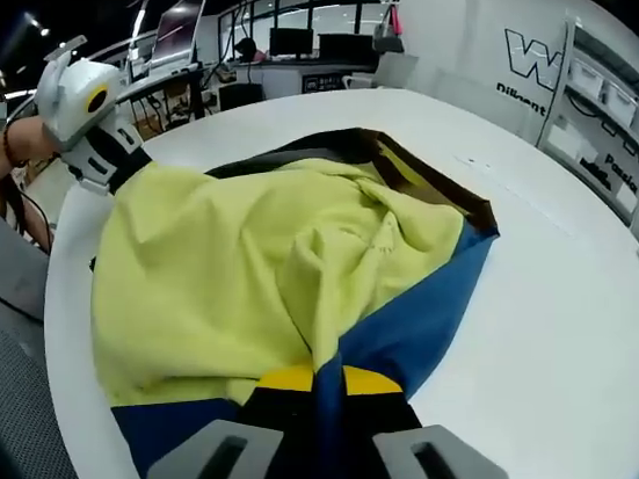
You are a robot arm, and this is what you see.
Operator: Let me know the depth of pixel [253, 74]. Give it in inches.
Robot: approximately 81.9 in
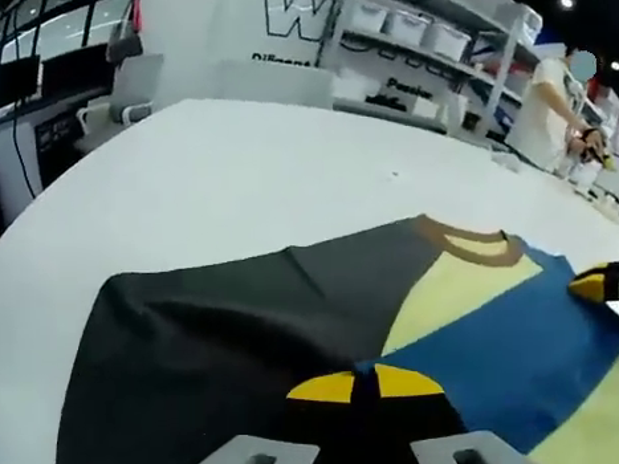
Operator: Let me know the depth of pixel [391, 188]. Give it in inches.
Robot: approximately 13.6 in
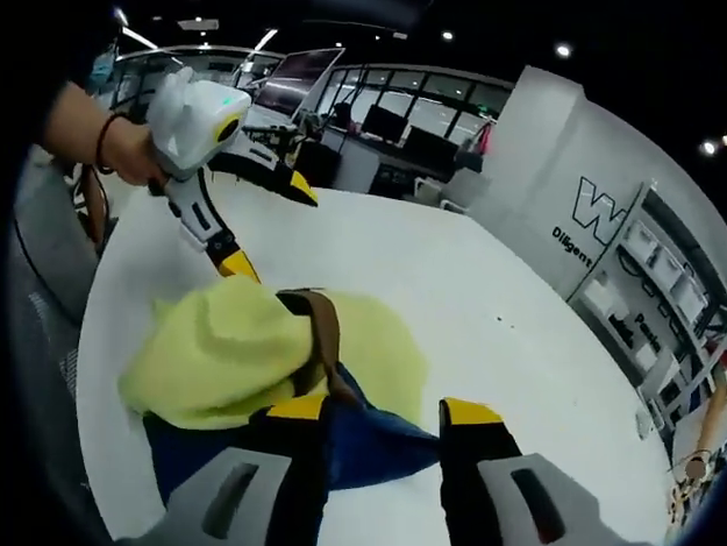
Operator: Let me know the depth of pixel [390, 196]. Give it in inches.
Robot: approximately 89.2 in
